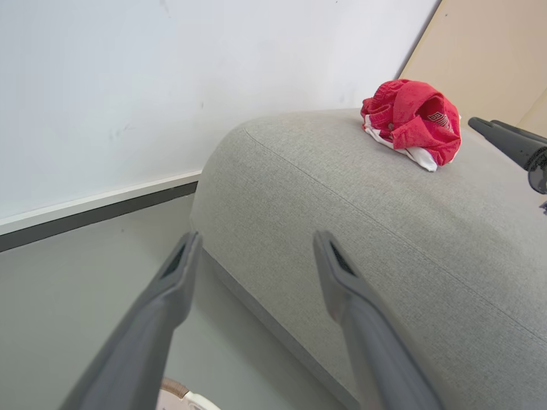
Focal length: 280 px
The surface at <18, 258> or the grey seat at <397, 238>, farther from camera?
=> The surface at <18, 258>
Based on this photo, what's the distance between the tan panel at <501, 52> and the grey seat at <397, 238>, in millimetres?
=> 1464 mm
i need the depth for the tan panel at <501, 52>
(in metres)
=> 1.279 m
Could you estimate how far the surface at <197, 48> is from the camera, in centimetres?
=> 54.7 cm
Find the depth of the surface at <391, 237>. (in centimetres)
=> 33.4 cm
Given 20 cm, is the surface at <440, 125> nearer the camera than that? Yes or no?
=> No
